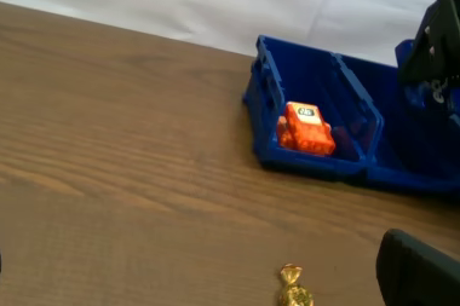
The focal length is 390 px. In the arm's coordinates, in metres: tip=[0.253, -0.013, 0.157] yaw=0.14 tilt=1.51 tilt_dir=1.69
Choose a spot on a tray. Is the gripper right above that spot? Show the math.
Tray: at (310, 161)
Where the gripper would land: below the picture
Gap right in the picture ≈ 0.144 m
Gap up in the picture ≈ 0.239 m
Picture right, in the arm's axes = (cos(yaw), sin(yaw)) = (cos(0.14), sin(0.14)) = (0.990, 0.140)
Picture up, in the arm's axes = (-sin(yaw), cos(yaw)) = (-0.140, 0.990)
Move = gap right × picture right + gap up × picture up = 0.144 × (0.990, 0.140) + 0.239 × (-0.140, 0.990) = (0.109, 0.257) m
Goal = tip + move = (0.253, -0.013) + (0.109, 0.257) = (0.362, 0.244) m
Distance to move = √(0.109² + 0.257²) = 0.279 m
Lined up (within 0.02 m)? 0.279 ≥ 0.02, so no
